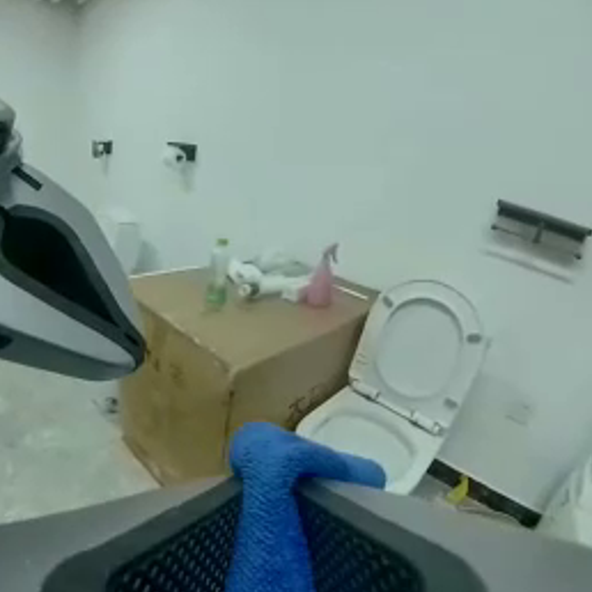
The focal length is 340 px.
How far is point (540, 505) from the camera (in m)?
1.056
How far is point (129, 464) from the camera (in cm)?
115.8
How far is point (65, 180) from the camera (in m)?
3.087
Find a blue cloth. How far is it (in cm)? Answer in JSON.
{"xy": [262, 588], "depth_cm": 7.6}
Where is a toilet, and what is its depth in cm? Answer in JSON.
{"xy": [421, 354], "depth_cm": 100.2}
